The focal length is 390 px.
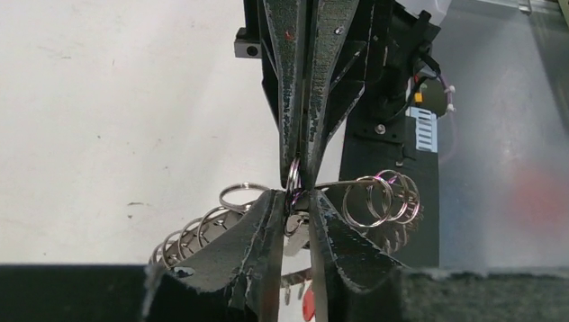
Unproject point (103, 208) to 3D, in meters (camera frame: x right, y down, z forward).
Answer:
(-0.198, 0.052, 0.436)

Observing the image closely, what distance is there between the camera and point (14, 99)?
494 millimetres

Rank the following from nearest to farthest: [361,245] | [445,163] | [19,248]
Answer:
1. [361,245]
2. [19,248]
3. [445,163]

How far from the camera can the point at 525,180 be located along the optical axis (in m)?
0.507

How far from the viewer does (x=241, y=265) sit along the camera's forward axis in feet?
0.256

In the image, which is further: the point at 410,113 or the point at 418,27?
the point at 410,113

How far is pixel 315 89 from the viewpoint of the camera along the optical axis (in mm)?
136

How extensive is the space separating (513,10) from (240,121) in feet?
1.779

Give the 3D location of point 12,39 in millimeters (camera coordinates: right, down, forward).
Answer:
(-372, -167, 539)

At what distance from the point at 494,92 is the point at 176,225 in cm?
49.2

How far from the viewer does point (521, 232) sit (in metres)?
0.470

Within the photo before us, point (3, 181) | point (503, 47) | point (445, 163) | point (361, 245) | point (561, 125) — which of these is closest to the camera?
point (361, 245)

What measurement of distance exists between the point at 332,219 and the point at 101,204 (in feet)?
1.290

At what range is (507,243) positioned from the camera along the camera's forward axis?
1.516 ft

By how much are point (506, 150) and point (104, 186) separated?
0.518 metres

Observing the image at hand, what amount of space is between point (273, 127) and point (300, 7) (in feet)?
1.220

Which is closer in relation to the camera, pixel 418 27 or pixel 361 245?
pixel 361 245

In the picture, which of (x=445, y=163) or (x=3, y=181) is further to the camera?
(x=445, y=163)

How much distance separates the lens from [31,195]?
1.433 ft

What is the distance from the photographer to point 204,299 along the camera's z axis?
45 millimetres

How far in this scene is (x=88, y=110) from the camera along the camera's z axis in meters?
0.495

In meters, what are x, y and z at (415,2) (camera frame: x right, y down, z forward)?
(0.145, -0.176, 0.421)

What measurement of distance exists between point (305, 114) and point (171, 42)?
478 mm
